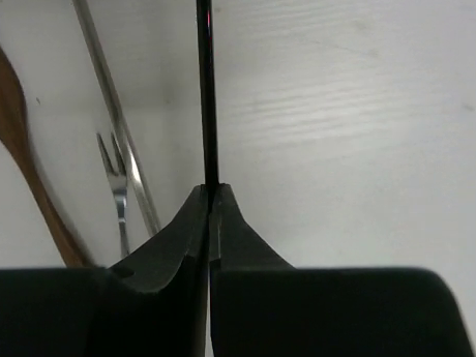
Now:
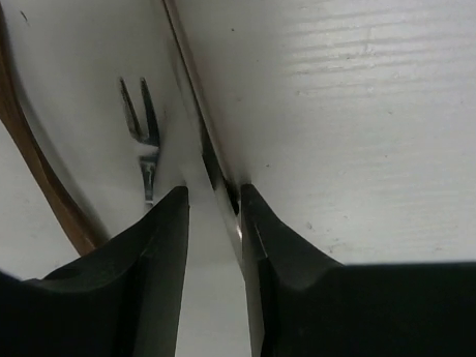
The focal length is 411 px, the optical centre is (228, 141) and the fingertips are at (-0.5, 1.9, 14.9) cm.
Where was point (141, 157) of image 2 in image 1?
[113, 191]
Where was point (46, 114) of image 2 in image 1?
[48, 166]
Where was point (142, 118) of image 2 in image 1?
[114, 161]
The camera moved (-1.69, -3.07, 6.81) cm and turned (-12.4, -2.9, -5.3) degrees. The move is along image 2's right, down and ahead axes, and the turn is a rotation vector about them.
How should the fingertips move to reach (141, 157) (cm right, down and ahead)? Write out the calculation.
Same point in image 1: (113, 191)
Lens distortion: small
Without the rotation = (113, 191) rotated by (12.4, 2.9, 5.3) degrees = (135, 92)
Shift in y = 92 - 157 = -65 px
Pixels from centre = 92 - 141 = -49 px
Depth = (focal length × move down - pixels from centre × move ahead) / shift = (411 × (-3.07) - (-49) × 6.81) / (-65) = (-1261.77 - (-333.69)) / (-65) = -928.08 / (-65) = 14.3 cm
Right of the camera = (x - centre x) × depth / focal length = (141 - 228) × 14.3 / 411 = -3.0 cm
Down from the camera = (y - centre y) × depth / focal length = (157 - 141) × 14.3 / 411 = 0.6 cm
From the fingertips = (right, down, depth) - fingertips = (-3.0, 0.6, 14.3) - (-0.5, 1.9, 14.9) = (-2.5, -1.3, -0.6) cm
Would closing now pinch that exact spot? maybe
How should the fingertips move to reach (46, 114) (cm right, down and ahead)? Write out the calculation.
Same point in image 1: (48, 166)
Lens distortion: small
Without the rotation = (48, 166) rotated by (12.4, 2.9, 5.3) degrees = (73, 61)
Shift in y = 61 - 114 = -53 px
Pixels from centre = 61 - 141 = -80 px
Depth = (focal length × move down - pixels from centre × move ahead) / shift = (411 × (-3.07) - (-80) × 6.81) / (-53) = (-1261.77 - (-544.8)) / (-53) = -716.97 / (-53) = 13.5 cm
Right of the camera = (x - centre x) × depth / focal length = (46 - 228) × 13.5 / 411 = -6.0 cm
Down from the camera = (y - centre y) × depth / focal length = (114 - 141) × 13.5 / 411 = -0.9 cm
From the fingertips = (right, down, depth) - fingertips = (-6.0, -0.9, 13.5) - (-0.5, 1.9, 14.9) = (-5.5, -2.8, -1.4) cm
Would closing now pinch that exact spot? no
